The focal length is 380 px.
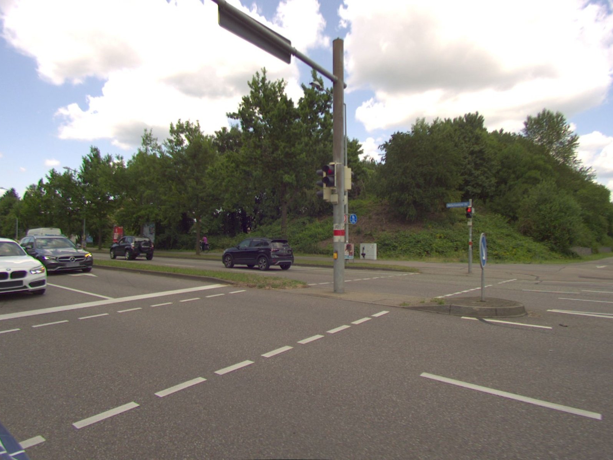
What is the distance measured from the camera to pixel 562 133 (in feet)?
150

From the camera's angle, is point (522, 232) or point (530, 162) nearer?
point (522, 232)

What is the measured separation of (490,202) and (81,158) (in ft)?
152

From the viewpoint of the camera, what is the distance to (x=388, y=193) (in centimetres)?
3215

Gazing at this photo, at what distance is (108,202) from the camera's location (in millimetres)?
45127

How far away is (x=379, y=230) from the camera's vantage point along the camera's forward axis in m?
33.3

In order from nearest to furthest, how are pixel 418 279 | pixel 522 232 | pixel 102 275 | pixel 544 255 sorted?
pixel 102 275 < pixel 418 279 < pixel 544 255 < pixel 522 232

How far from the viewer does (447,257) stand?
1085 inches

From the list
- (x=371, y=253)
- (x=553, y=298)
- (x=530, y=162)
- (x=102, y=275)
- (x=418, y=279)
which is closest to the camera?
(x=553, y=298)

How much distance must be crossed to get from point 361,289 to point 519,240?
2648 cm

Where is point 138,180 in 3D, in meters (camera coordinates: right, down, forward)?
(-16.06, -4.60, 35.91)

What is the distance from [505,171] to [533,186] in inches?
153

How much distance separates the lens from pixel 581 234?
34116mm

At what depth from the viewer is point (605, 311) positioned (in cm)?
767

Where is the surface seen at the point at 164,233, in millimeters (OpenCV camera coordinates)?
(-17203, 449, 45603)

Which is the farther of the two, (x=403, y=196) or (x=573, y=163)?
(x=573, y=163)

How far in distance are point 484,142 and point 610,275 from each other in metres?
25.8

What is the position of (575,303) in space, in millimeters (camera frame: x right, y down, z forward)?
(6116, 1615, 8997)

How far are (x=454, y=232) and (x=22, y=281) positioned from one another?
2978 centimetres

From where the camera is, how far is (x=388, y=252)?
29624 millimetres

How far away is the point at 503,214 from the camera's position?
41.6 m

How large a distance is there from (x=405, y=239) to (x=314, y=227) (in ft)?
29.3

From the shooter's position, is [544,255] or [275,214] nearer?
[544,255]
